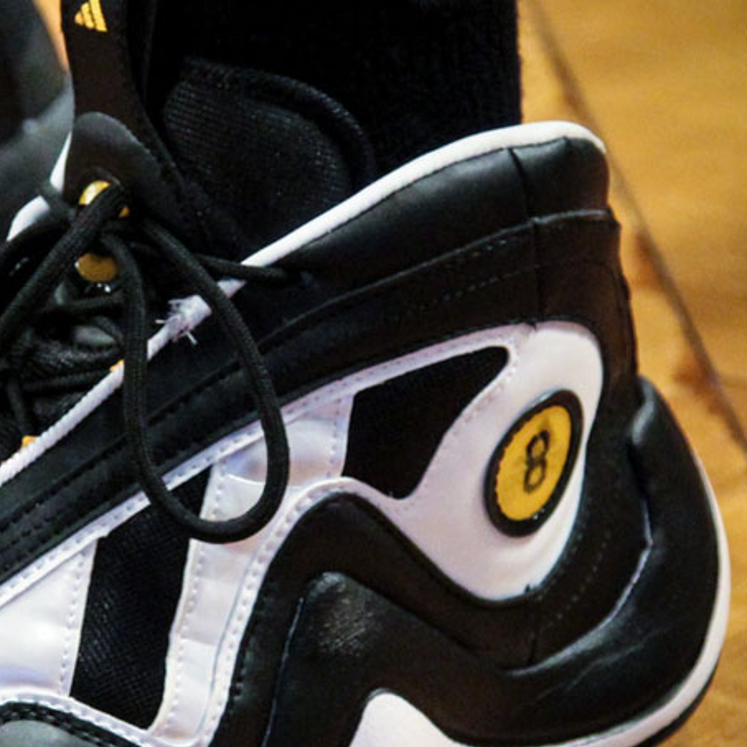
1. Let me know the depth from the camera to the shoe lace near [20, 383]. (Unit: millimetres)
622 mm
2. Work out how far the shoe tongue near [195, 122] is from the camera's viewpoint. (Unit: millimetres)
608 mm
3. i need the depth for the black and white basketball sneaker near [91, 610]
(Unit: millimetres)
609 mm
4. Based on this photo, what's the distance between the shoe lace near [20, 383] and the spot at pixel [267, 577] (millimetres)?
67 mm
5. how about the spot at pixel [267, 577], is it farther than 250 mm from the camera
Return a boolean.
true
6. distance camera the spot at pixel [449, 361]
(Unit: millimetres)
617 mm
